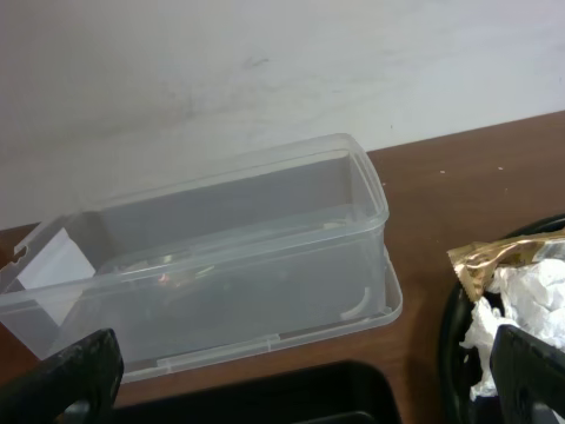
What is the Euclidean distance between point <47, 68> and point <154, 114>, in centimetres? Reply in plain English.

Point <154, 114> lies at a distance from point <47, 68> of about 15.4 cm.

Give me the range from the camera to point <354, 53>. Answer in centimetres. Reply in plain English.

In camera coordinates, point <354, 53> has a depth of 54.8 cm.

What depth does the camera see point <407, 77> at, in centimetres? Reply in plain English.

From the viewpoint of this photo, point <407, 77> is 56.3 cm away.

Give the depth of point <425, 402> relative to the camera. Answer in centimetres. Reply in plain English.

Point <425, 402> has a depth from the camera of 24.7 cm.

